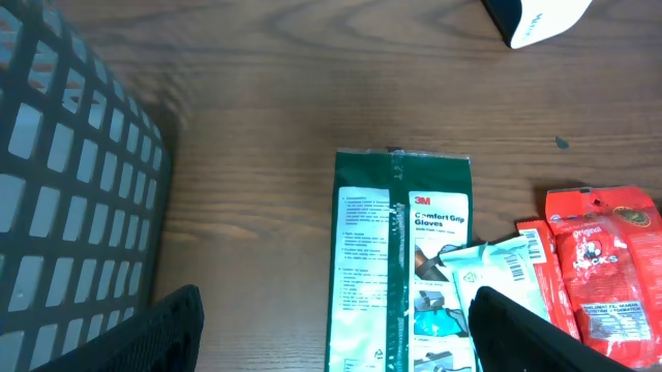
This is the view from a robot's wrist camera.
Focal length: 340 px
A cursor meant for the green packet at 403,205 was placed on the red packet at 534,228 by mistake. Which direction, as seen in this photo, corrects it: left or right? -> left
From the camera's view, to catch the red packet at 534,228 before it topples sideways into the green packet at 403,205, put the support on its left or right side? -> left
